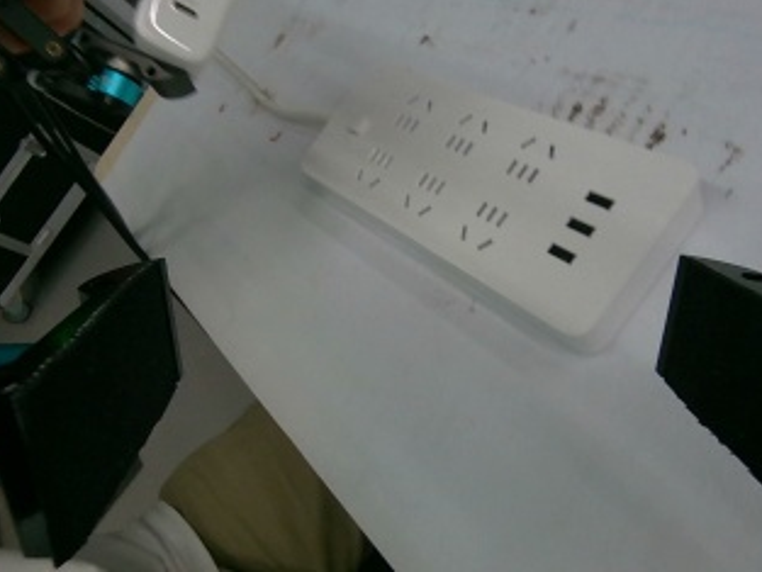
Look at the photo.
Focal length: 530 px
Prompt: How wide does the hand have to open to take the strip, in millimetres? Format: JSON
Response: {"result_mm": 85}

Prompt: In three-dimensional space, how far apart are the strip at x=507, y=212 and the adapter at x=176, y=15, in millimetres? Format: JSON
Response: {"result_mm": 161}

